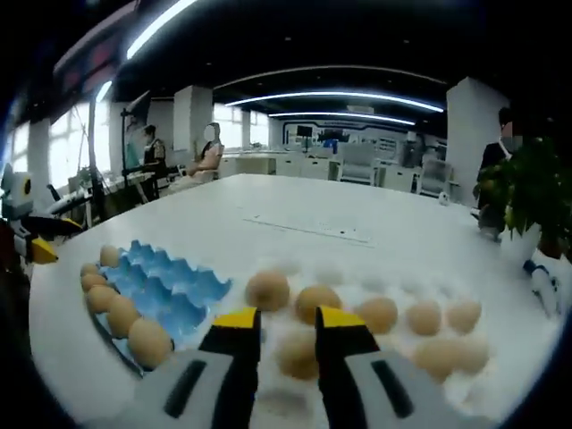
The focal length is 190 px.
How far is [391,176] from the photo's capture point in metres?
2.143

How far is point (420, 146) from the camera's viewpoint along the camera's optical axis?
15.634ft

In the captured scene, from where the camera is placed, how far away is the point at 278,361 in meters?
0.105

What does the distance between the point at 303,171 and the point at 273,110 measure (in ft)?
14.745

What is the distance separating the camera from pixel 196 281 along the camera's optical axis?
19.5 centimetres

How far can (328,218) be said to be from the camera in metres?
0.448

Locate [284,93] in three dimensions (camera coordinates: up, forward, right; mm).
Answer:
(3462, 4244, -106)

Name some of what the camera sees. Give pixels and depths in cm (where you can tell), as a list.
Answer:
- potted plant [527, 192]
- white tray [467, 391]
- blue egg tray [170, 286]: 17.5 cm

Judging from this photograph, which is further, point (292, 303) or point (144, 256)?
point (144, 256)

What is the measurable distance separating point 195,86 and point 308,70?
2468mm

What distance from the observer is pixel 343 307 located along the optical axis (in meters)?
0.152

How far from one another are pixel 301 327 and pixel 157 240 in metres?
0.339

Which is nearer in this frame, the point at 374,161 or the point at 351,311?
the point at 351,311

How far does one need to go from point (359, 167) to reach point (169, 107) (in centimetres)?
466.1

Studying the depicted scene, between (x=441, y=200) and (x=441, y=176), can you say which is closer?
(x=441, y=200)

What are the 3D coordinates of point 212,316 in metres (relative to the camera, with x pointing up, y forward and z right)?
(-0.084, 0.139, -0.067)

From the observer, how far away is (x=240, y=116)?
5490 mm

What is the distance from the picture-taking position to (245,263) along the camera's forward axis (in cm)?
27.3
